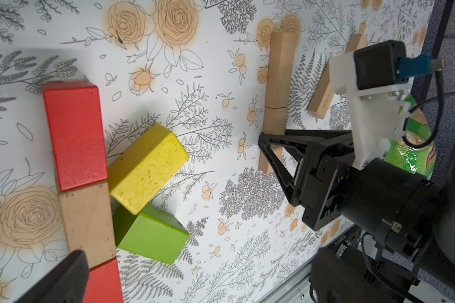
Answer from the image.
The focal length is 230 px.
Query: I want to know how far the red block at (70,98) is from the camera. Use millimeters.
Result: 131
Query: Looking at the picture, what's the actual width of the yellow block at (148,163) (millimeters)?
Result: 39
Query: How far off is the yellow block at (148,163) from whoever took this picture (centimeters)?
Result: 16.7
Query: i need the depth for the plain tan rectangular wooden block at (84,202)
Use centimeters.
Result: 14.8
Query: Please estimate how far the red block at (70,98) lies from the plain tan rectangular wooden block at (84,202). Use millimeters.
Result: 63
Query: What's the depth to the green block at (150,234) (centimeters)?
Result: 18.3
